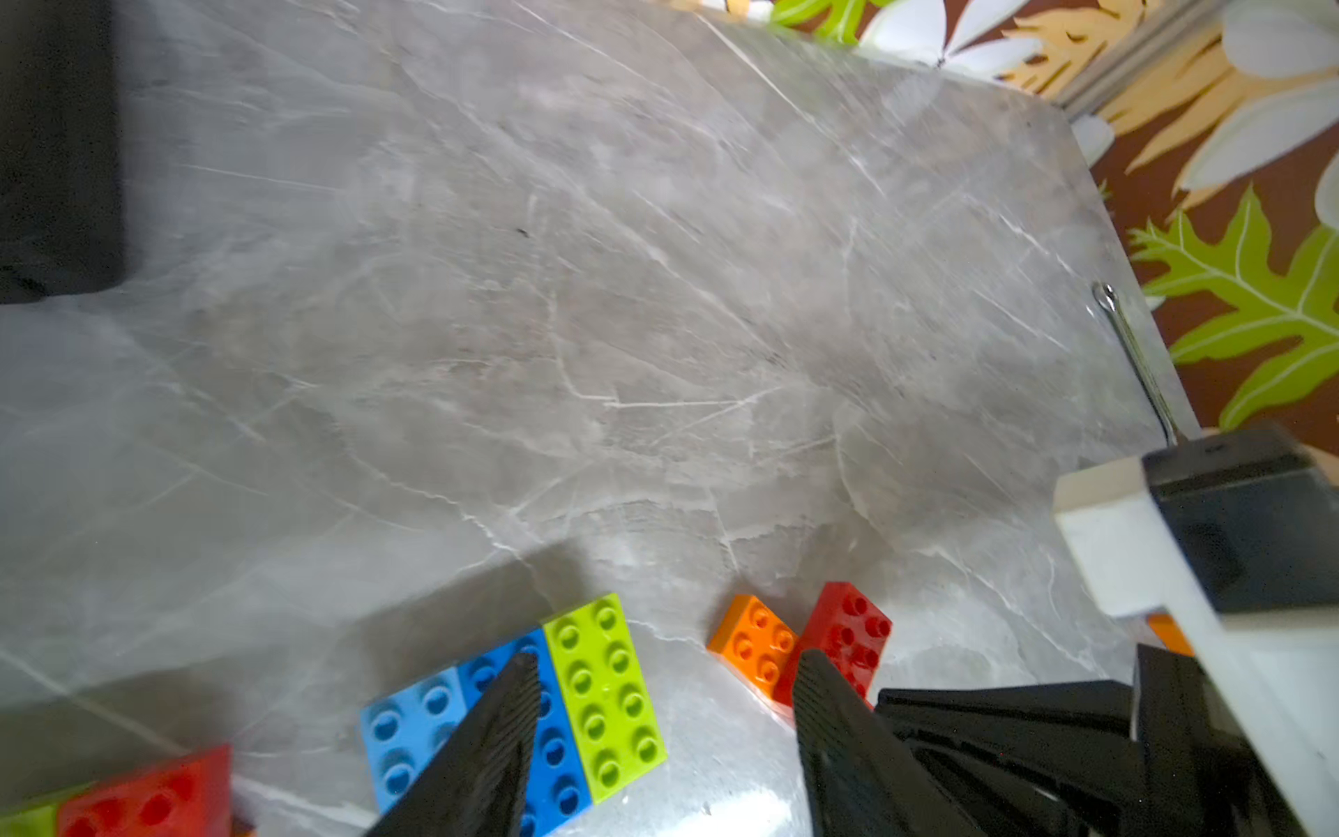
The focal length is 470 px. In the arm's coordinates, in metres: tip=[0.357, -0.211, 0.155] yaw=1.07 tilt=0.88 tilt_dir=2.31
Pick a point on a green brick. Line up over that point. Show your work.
Green brick: at (616, 730)
Going straight down, the gripper lands at: (574, 638)
Error right in the picture ≈ 0.018 m
Error up in the picture ≈ -0.031 m
Picture right, in the arm's axes = (cos(yaw), sin(yaw)) = (cos(1.07), sin(1.07)) = (0.480, 0.877)
Picture up, in the arm's axes = (-sin(yaw), cos(yaw)) = (-0.877, 0.480)
Move = error right × picture right + error up × picture up = 0.018 × (0.480, 0.877) + (-0.031) × (-0.877, 0.480) = (0.036, 0.001) m
Target = tip + move = (0.357, -0.211) + (0.036, 0.001) = (0.393, -0.210) m
Length of the move = √(0.036² + 0.001²) = 0.036 m
Already lined up (within 0.02 m)? 0.036 ≥ 0.02, so no
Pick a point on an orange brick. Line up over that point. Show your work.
Orange brick: at (750, 643)
Going straight down, the gripper lands at: (574, 638)
Error right in the picture ≈ 0.090 m
Error up in the picture ≈ -0.006 m
Picture right, in the arm's axes = (cos(yaw), sin(yaw)) = (cos(1.07), sin(1.07)) = (0.480, 0.877)
Picture up, in the arm's axes = (-sin(yaw), cos(yaw)) = (-0.877, 0.480)
Move = error right × picture right + error up × picture up = 0.090 × (0.480, 0.877) + (-0.006) × (-0.877, 0.480) = (0.048, 0.076) m
Target = tip + move = (0.357, -0.211) + (0.048, 0.076) = (0.405, -0.135) m
Length of the move = √(0.048² + 0.076²) = 0.090 m
Already lined up (within 0.02 m)? 0.090 ≥ 0.02, so no
